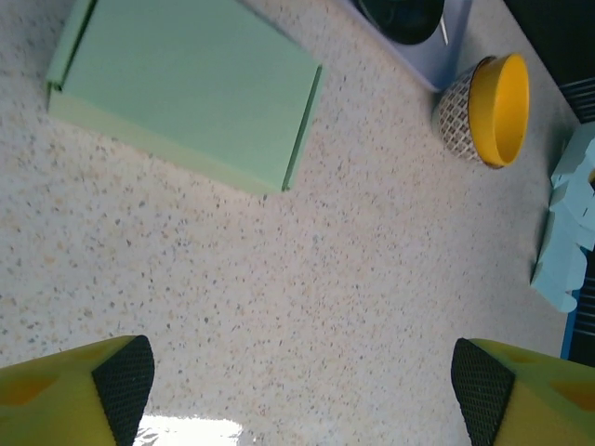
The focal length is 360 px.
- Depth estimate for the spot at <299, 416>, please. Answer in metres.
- The depth is 0.324 m.
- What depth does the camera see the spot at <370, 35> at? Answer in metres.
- The camera is 0.355 m from the spot at <370, 35>.
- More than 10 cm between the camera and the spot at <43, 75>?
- Yes
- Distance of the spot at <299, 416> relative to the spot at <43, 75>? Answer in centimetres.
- It comes to 32.2 cm.
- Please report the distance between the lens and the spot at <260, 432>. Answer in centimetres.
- The spot at <260, 432> sits about 30.1 cm away.
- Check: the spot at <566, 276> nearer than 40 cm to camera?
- No
